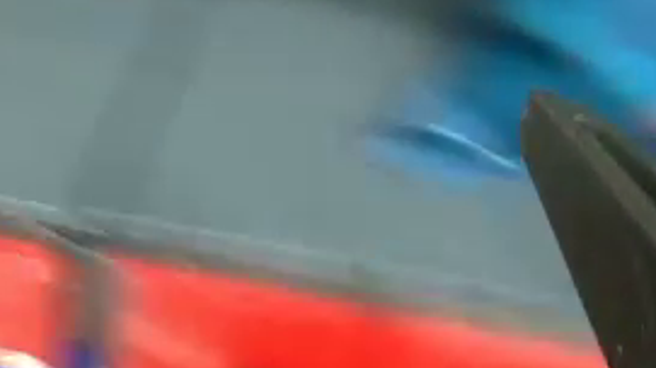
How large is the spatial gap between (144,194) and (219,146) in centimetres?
3.0

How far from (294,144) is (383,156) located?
0.090 feet

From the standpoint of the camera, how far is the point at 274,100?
0.858 ft

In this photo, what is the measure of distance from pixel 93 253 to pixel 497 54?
133 mm

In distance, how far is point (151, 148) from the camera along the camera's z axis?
24.0 cm

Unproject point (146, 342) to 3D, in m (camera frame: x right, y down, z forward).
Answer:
(-0.054, 0.047, 0.233)

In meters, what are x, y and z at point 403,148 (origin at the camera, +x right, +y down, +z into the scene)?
(0.022, -0.011, 0.255)

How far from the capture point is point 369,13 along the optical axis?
0.982 feet

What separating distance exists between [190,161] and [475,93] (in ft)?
0.289

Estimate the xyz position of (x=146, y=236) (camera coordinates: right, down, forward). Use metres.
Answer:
(-0.051, 0.015, 0.221)

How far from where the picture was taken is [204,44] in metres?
0.276

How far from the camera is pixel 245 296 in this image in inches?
8.79

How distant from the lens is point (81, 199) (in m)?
0.223

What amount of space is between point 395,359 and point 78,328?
0.092 metres

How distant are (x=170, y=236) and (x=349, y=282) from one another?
0.051m

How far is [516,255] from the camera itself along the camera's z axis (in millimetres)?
231

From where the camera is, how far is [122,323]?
23.0cm

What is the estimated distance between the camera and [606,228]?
110 millimetres
